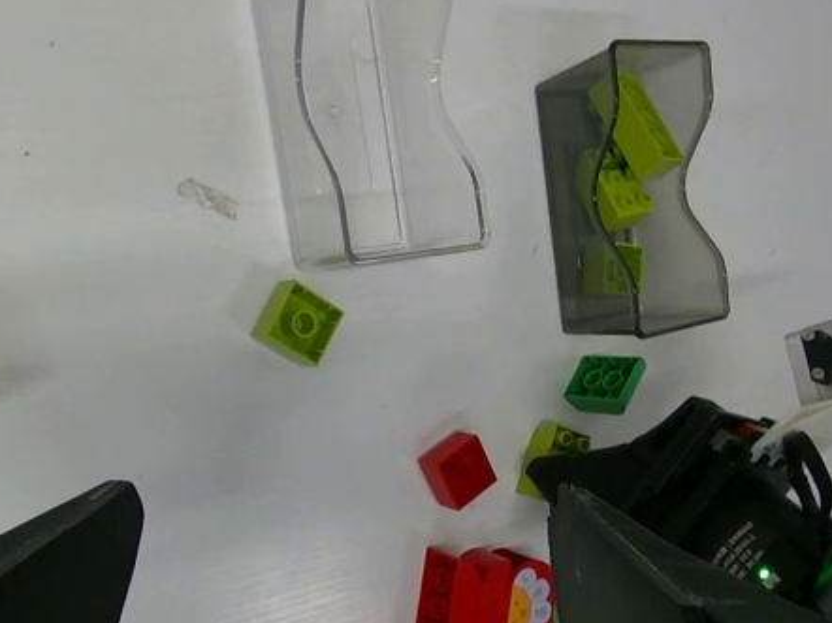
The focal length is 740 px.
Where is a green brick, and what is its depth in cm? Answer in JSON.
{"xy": [296, 324], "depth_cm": 37.4}
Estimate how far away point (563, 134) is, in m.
0.451
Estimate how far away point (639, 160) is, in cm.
43.7
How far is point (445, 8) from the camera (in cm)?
41.0
